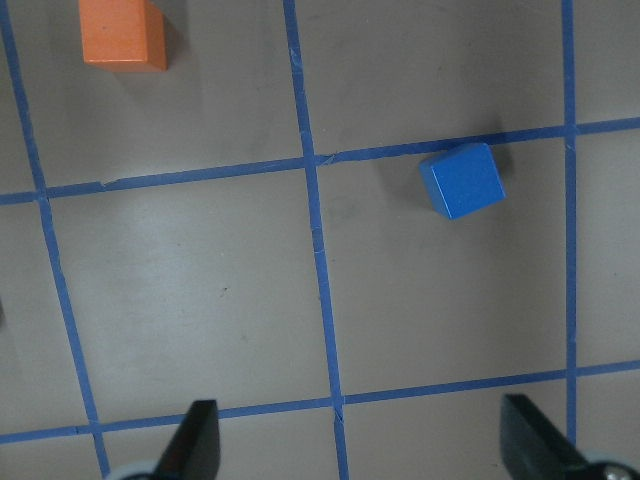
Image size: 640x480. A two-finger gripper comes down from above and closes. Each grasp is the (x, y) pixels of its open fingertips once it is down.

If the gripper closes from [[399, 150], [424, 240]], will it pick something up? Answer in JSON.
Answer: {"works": false, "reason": "slips"}

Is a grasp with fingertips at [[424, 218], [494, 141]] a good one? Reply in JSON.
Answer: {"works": true}

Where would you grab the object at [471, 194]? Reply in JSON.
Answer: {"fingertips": [[443, 133], [471, 223]]}

